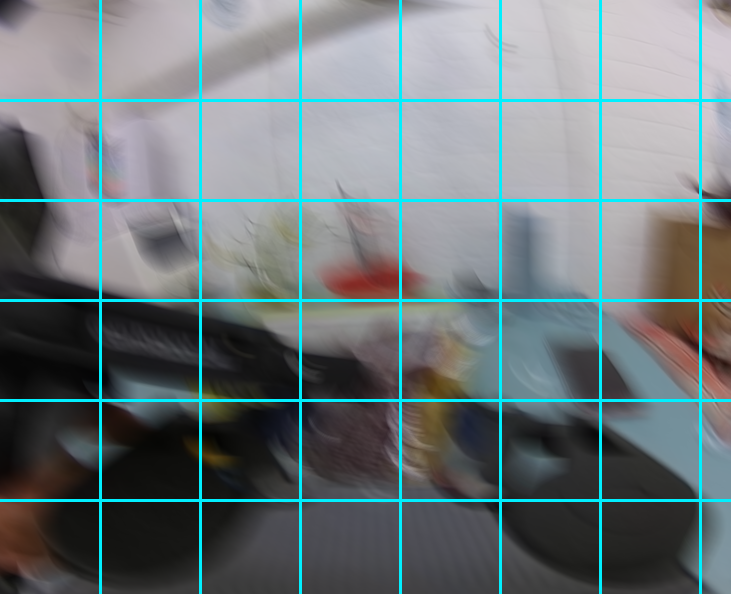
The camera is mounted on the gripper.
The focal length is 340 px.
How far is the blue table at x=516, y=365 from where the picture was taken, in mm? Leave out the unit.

410

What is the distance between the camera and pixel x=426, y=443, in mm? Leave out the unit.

113

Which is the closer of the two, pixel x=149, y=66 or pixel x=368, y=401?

pixel x=368, y=401

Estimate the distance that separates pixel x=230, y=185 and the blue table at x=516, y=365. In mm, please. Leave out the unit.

788

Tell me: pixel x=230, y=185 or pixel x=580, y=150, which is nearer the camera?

pixel x=580, y=150

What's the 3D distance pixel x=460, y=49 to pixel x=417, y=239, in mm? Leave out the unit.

461

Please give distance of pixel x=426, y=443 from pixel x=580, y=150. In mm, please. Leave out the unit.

751

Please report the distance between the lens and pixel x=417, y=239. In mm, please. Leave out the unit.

748

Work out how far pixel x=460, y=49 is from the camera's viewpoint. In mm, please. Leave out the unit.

583

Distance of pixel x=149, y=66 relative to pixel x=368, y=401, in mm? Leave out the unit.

1244

